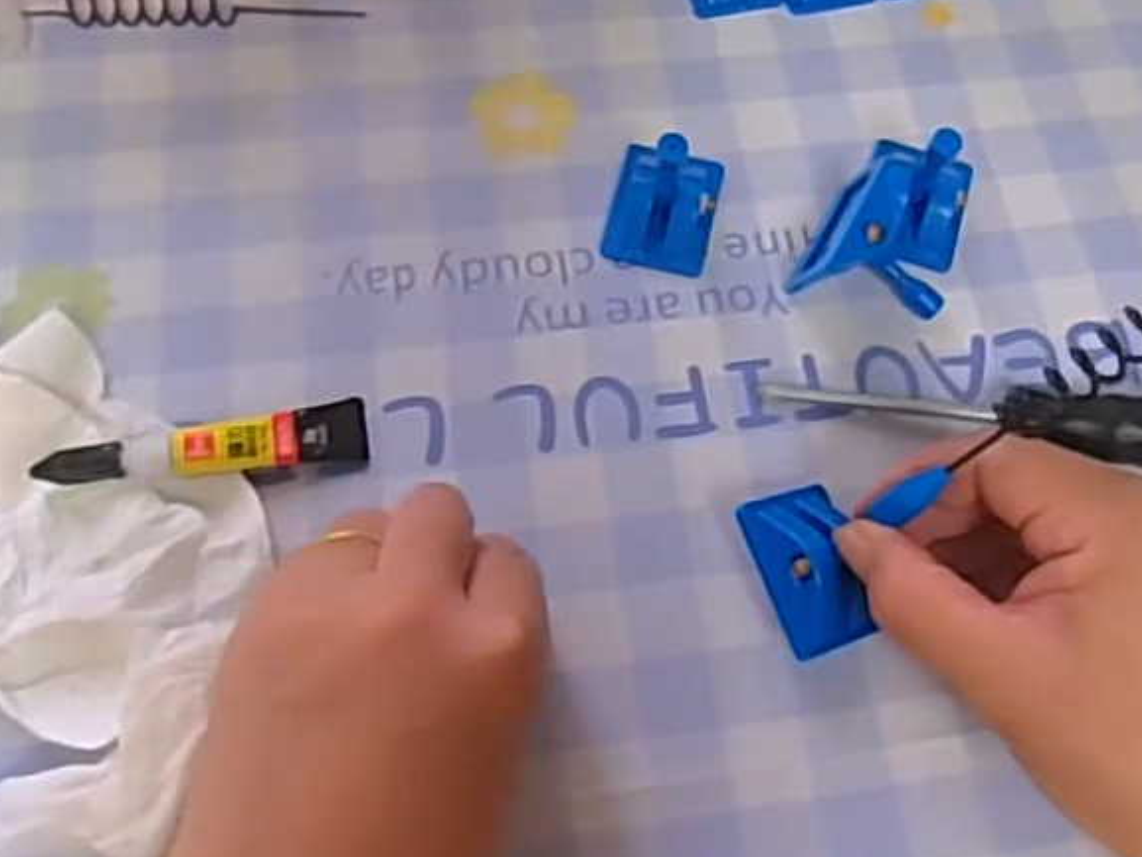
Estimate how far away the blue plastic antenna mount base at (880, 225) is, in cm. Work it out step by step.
Edges: (950, 129), (911, 313)
Physical size: about 6.1 cm
Apparent size = sqrt((950 - 911)^2 + (313 - 129)^2) = 188 px
Focal length: about 1210 px
Depth = focal length * physical size / apparent size = 1210 * 6.1 / 188 = 39.3 cm
